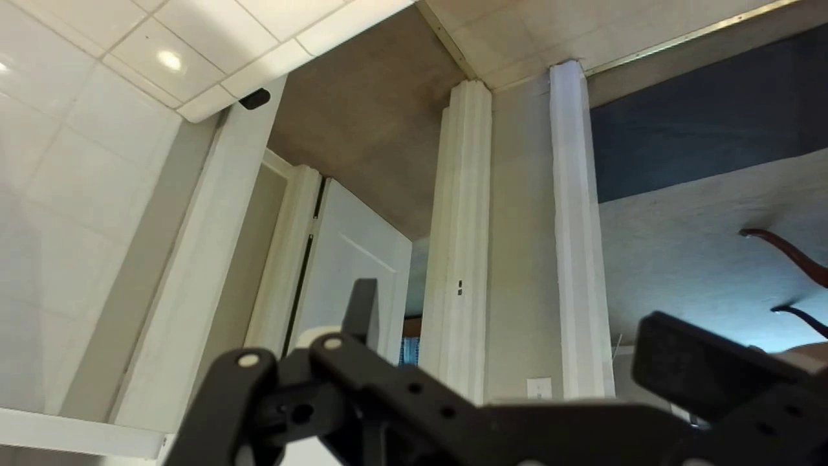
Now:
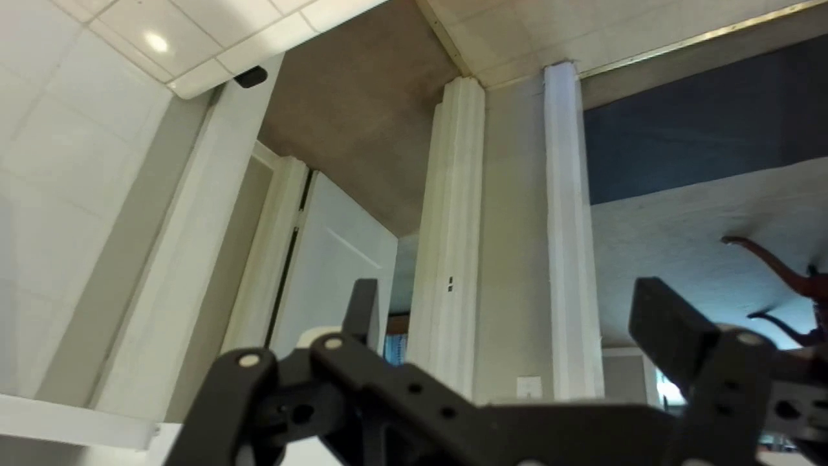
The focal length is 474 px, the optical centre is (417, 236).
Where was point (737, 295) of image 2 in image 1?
[759, 288]
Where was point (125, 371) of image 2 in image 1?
[144, 383]
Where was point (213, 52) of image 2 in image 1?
[218, 79]
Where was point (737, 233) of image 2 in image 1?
[756, 226]
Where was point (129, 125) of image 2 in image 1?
[141, 150]
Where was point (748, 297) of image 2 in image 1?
[771, 290]
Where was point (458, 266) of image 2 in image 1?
[468, 270]
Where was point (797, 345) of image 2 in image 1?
[821, 338]
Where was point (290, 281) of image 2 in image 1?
[306, 287]
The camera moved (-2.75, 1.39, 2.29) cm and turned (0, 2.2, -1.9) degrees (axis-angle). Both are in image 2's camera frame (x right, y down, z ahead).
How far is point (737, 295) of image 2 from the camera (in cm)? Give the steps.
In image 1: (759, 288)
Lens distortion: small
With the camera's turn undone = (759, 288) rotated by (0, -2.2, 1.9) degrees = (730, 297)
Parallax in x = 730 - 737 = -7 px, too small to triangulate
Depth by eye ≈ 329.6 cm
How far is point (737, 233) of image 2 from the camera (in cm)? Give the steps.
In image 1: (756, 226)
Lens distortion: small
With the camera's turn undone = (756, 226) rotated by (0, -2.2, 1.9) degrees = (729, 237)
Parallax in x = 729 - 737 = -8 px, too small to triangulate
Depth by eye ≈ 263.0 cm
